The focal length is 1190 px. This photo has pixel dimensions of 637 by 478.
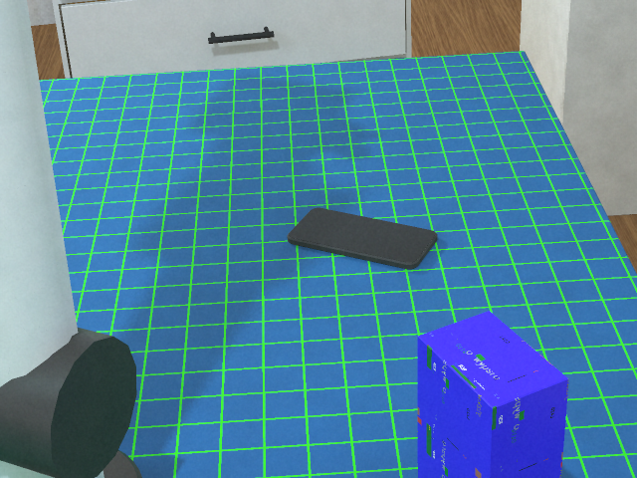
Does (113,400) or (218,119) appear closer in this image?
(113,400)

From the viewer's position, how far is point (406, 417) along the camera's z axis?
1.029 metres

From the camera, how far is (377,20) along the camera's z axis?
7.084 ft

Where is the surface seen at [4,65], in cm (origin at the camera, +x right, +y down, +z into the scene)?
(-18.7, -10.4, 71.2)

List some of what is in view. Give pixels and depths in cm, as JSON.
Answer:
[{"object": "phone", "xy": [363, 238], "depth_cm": 127.0}]

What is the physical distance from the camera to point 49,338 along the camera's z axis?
0.807 metres

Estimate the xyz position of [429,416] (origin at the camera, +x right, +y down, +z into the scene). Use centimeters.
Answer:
(8.0, 12.8, 85.7)

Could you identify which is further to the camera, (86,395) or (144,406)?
(144,406)

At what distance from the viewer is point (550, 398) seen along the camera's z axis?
2.591 feet

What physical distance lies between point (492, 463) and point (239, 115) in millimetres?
864

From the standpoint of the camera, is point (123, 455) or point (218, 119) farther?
point (218, 119)

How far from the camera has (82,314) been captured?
3.895ft

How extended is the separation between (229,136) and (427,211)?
314mm

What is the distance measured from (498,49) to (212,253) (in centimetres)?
239.9

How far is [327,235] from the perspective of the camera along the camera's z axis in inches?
50.36

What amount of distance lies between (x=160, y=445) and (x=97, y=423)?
6.84 inches

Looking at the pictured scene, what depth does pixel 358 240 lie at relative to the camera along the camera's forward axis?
1267 millimetres

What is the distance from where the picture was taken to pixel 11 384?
808mm
